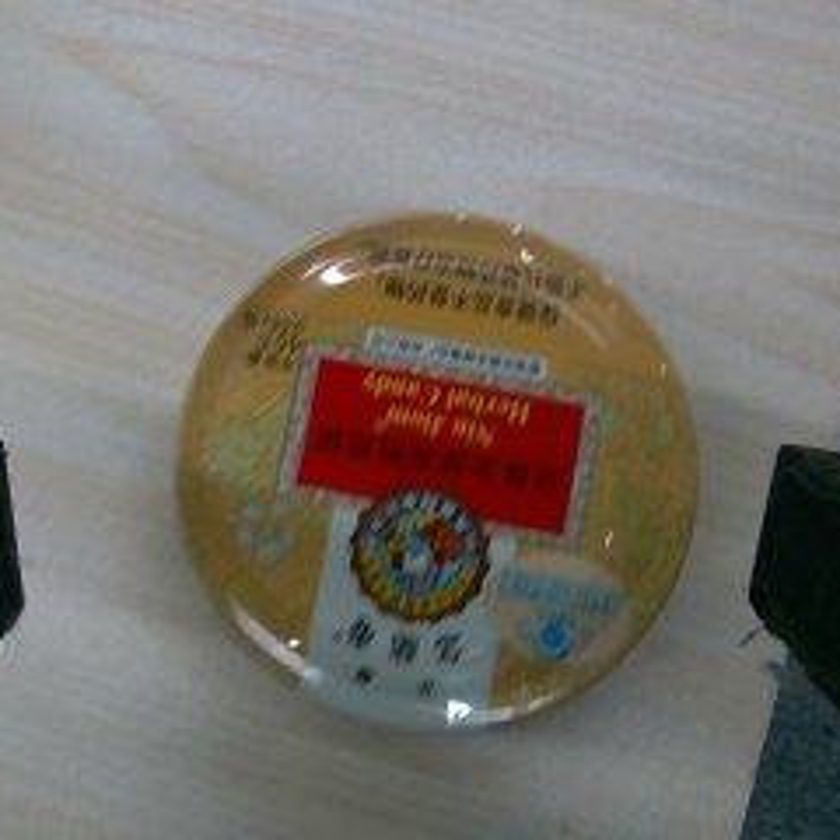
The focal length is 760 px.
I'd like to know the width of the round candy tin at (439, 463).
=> 6.9 centimeters
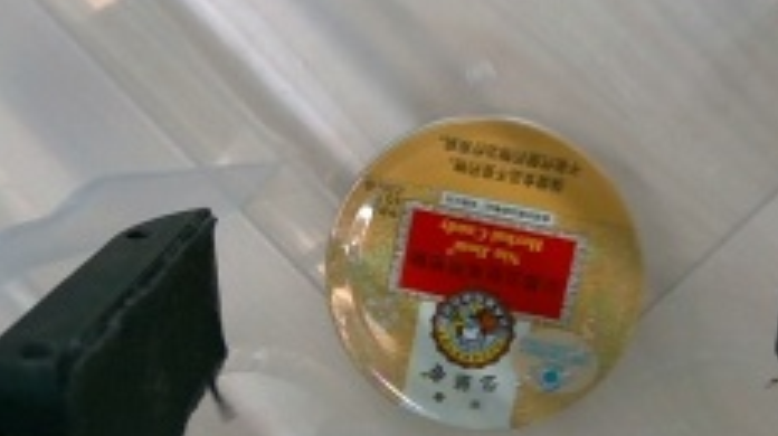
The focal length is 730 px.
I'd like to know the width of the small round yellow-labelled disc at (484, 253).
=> 6.6 centimeters
